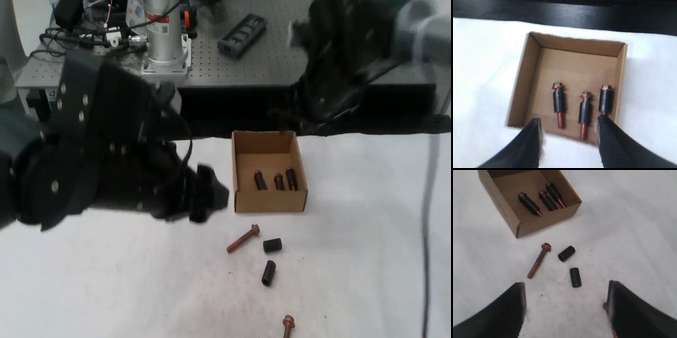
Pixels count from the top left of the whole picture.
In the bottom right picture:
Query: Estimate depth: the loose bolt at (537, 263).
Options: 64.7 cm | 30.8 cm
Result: 30.8 cm
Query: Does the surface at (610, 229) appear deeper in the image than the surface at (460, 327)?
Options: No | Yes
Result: Yes
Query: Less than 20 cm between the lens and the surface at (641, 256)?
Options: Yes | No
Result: No
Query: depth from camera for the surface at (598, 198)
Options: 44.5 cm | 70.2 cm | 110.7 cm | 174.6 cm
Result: 44.5 cm
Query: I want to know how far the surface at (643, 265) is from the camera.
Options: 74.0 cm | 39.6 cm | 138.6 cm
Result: 39.6 cm
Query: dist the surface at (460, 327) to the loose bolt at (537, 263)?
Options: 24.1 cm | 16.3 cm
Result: 24.1 cm
